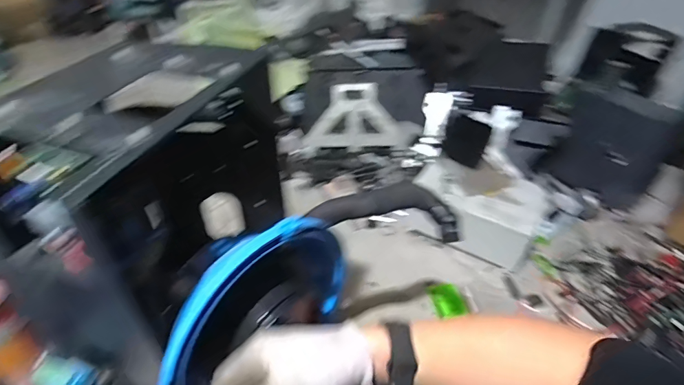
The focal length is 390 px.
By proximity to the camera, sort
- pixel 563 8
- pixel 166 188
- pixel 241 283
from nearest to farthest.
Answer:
pixel 241 283, pixel 166 188, pixel 563 8

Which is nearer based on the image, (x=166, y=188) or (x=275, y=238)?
(x=275, y=238)

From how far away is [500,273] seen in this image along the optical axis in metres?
1.369

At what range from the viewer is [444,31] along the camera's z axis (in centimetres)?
171.8

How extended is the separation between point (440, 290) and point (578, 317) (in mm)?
438

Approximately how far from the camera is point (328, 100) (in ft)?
5.723

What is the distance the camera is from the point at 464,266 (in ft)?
4.678

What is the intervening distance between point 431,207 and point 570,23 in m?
1.950

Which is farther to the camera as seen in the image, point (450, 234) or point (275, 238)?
point (450, 234)

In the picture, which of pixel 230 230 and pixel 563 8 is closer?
pixel 230 230

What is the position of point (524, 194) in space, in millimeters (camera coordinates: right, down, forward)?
(666, 9, 1439)

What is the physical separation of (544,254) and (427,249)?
1.373 ft

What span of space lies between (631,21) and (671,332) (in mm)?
1637

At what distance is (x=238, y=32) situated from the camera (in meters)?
2.547

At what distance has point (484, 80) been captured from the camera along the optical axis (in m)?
1.672

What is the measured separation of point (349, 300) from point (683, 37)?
2.082 m

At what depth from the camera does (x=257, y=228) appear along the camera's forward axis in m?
0.795

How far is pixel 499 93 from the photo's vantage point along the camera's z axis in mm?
1546

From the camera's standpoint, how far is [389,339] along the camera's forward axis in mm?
351

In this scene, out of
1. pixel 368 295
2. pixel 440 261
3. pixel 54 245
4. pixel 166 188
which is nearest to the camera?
pixel 54 245

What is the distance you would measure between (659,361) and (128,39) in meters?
2.878

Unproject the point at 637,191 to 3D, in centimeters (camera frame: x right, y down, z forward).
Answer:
(123.8, -0.4, 165.2)

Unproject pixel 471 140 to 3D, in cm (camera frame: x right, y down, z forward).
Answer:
(54.3, -21.9, 166.0)
